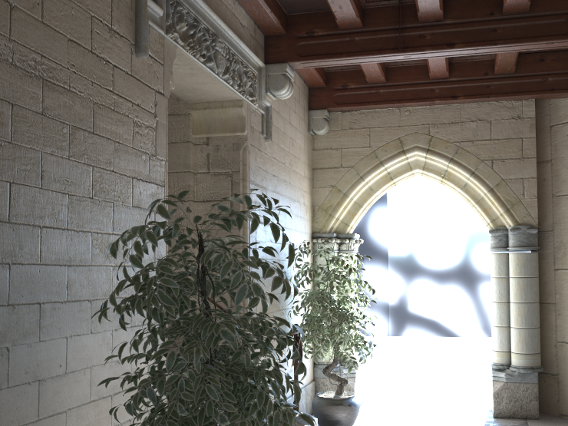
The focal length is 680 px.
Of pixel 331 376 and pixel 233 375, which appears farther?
pixel 331 376

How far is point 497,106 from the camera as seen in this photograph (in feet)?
20.8

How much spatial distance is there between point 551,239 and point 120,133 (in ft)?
15.1

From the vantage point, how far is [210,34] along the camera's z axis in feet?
13.6

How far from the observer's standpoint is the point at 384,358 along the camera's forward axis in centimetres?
1242

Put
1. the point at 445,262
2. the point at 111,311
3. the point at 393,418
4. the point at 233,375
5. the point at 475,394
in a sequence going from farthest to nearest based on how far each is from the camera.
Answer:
the point at 445,262 → the point at 475,394 → the point at 393,418 → the point at 111,311 → the point at 233,375

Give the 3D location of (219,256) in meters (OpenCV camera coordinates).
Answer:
(-0.21, 0.14, 2.20)

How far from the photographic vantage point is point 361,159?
6.65 m

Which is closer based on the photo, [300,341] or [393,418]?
[300,341]

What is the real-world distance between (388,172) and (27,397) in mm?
4863

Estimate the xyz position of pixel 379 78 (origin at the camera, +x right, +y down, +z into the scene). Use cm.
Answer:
(90, -125, 639)

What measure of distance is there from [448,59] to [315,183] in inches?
67.4

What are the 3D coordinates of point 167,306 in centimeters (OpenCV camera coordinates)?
(-37, 30, 217)

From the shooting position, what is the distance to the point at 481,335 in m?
7.98

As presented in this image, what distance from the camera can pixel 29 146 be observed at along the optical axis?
7.96 ft

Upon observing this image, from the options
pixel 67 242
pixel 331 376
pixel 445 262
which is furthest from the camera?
pixel 445 262

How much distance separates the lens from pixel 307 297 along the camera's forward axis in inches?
230

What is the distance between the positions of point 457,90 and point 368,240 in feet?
8.62

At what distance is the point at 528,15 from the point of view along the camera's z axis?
4.78m

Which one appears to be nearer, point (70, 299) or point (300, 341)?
point (70, 299)

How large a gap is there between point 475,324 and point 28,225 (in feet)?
21.6

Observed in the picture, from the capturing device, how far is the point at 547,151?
20.9 ft

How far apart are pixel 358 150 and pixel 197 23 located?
10.0 ft
